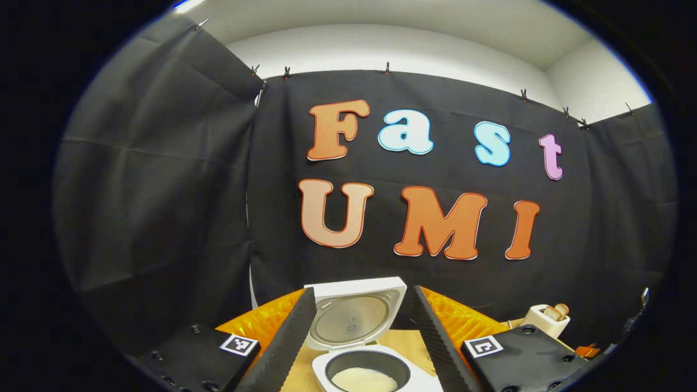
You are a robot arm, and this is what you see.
For this image, determine the depth of the spot at pixel [215, 180]. In centimeters, please. Use a full sentence. The photo places the spot at pixel [215, 180] at a depth of 71.4 centimeters.
Need to know if the spot at pixel [428, 277] is further from the camera than the spot at pixel [255, 294]. True or false? false
For this image, determine the depth of the spot at pixel [445, 197]. In centimeters, please. Use a full sentence. From the lens, the spot at pixel [445, 197] is about 76.1 centimeters away.
Okay, the spot at pixel [508, 216] versus the spot at pixel [242, 160]: which one's closer to the camera? Use a full sentence. In the depth comparison of the spot at pixel [508, 216] and the spot at pixel [242, 160], the closer one is the spot at pixel [508, 216].
Work out how far the spot at pixel [439, 118] is from the camera's viewpoint. In centimeters, please. Use a full sentence. From where the picture was taken, the spot at pixel [439, 118] is about 79.9 centimeters away.
